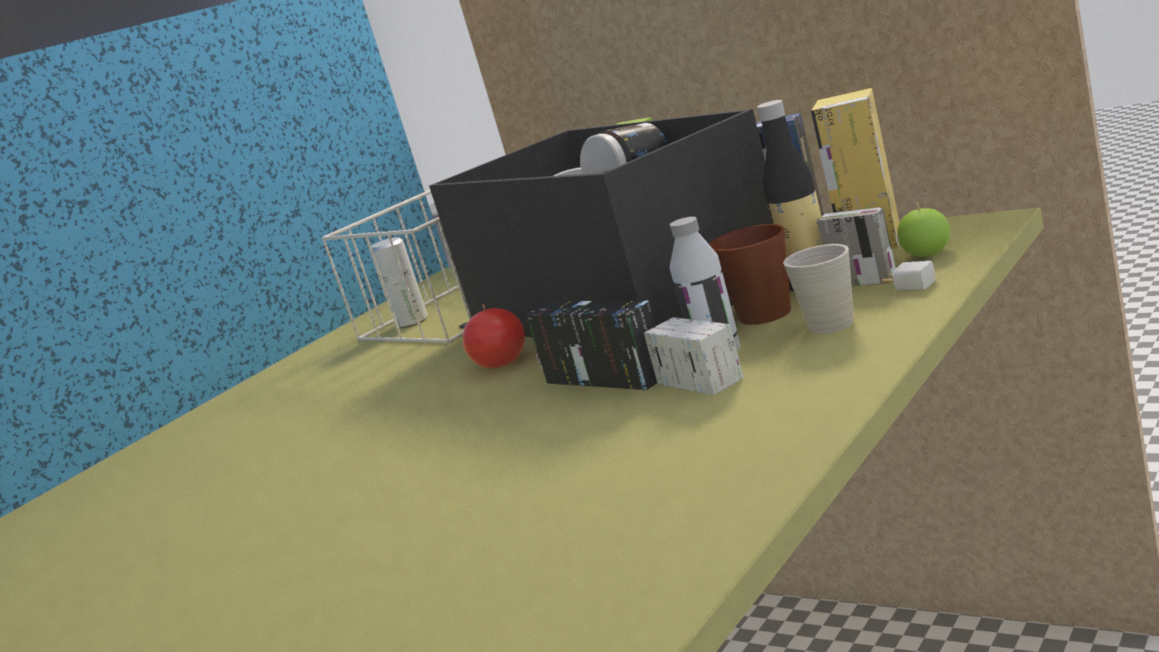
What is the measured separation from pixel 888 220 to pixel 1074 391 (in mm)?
592

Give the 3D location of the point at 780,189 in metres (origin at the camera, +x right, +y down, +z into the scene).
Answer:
(0.241, -0.165, 1.409)

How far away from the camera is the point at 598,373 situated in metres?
1.319

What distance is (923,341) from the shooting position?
1192 millimetres

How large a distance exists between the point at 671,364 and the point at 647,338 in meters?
0.040

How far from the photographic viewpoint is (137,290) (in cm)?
165.3

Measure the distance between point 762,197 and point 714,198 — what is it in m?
0.084

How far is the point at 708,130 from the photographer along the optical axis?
4.687 ft

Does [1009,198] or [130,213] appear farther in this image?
[1009,198]

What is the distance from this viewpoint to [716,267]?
4.232ft

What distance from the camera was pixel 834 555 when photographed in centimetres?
226.6

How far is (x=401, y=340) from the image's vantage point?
1740 millimetres

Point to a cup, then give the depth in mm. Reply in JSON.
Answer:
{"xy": [823, 286], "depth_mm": 1263}

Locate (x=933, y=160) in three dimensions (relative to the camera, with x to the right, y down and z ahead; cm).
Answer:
(55.7, -26.1, 184.6)

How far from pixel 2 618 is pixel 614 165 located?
0.877m

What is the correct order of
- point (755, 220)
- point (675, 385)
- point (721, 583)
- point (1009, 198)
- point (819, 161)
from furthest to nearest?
point (819, 161), point (1009, 198), point (755, 220), point (675, 385), point (721, 583)

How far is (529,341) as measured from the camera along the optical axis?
1570 millimetres

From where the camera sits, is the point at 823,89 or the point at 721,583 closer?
the point at 721,583
